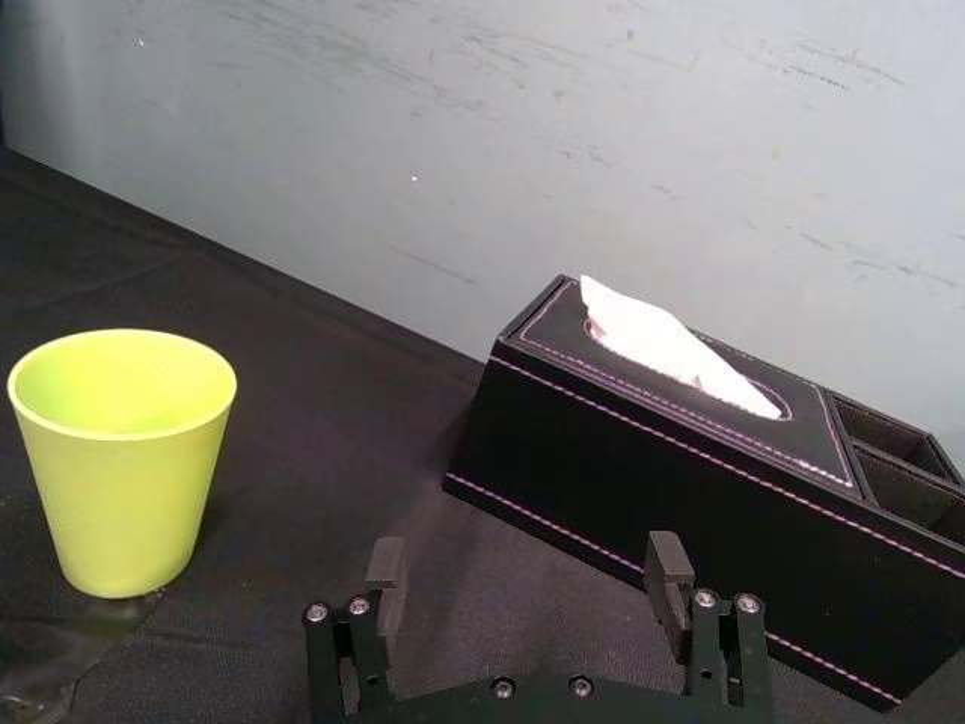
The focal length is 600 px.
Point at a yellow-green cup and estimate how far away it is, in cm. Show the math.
Location: (122, 408)
Edges: (105, 331), (178, 572)
Apparent size = √((178 − 105)² + (572 − 331)²) = 252 px
Real size ≈ 9.2 cm
Depth = focal length × real size / apparent size = 600 × 9.2 / 252 = 21.9 cm
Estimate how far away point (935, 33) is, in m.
0.49
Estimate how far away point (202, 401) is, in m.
0.22
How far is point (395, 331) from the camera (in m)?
0.45
